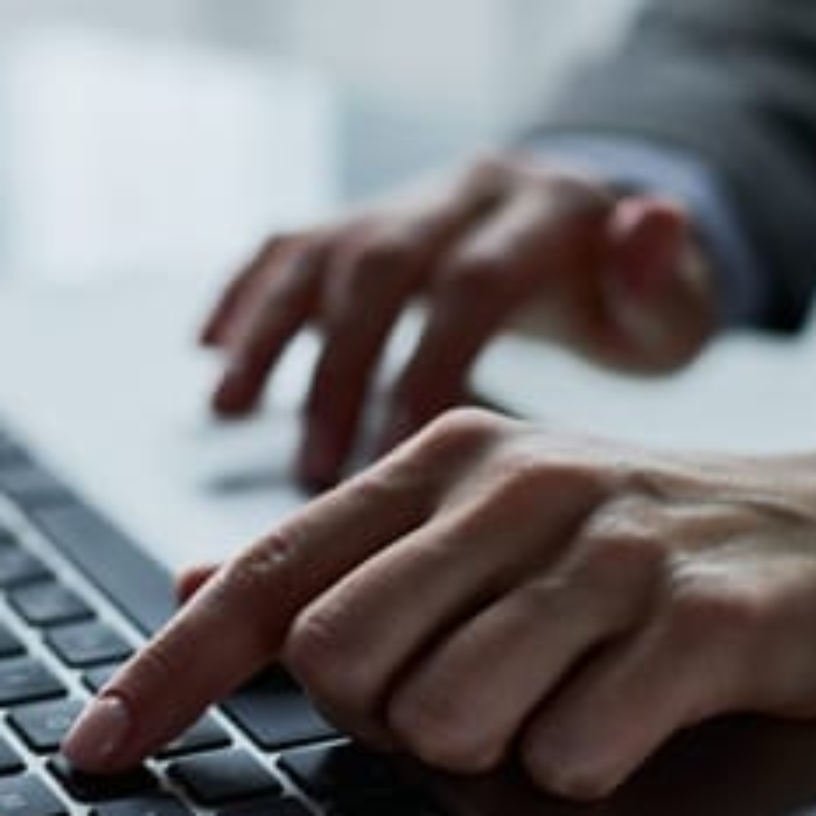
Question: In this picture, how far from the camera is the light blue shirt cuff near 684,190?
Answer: It's roughly 96.4 centimeters from the lens.

